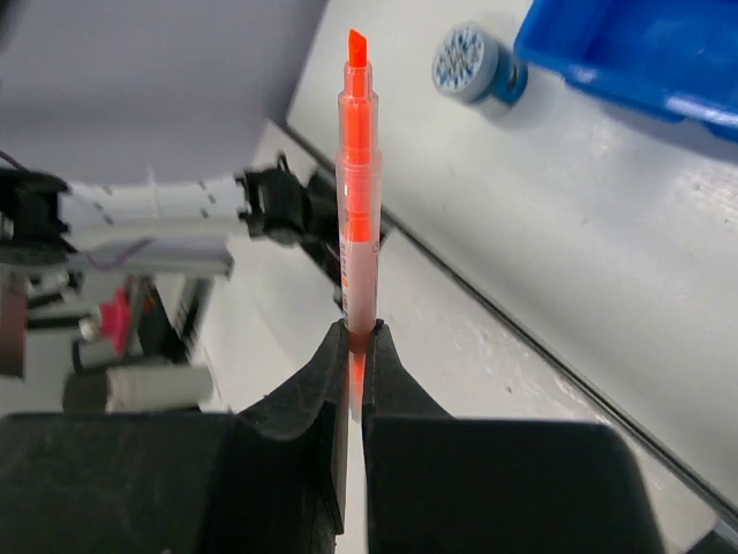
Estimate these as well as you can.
Quick one: the spot at pixel (346, 164) nearer the lens than the spot at pixel (272, 154)?
yes
Let me know the depth of the spot at pixel (688, 127). Answer in mm. Tell me briefly.
Around 335 millimeters.
how far away is the spot at pixel (678, 107) from the spot at pixel (404, 111)
Answer in mm. Answer in a sentence.
That's roughly 347 millimeters.
What is the true 3D distance from the spot at pixel (391, 83) to the spot at pixel (688, 127) (mm)? Tell me briefly.
Around 357 millimeters, point to point.
